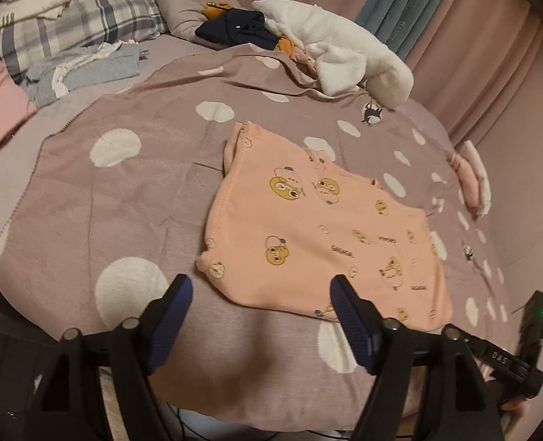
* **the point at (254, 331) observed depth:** 173 mm
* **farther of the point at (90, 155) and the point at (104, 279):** the point at (90, 155)
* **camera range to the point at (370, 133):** 565 mm
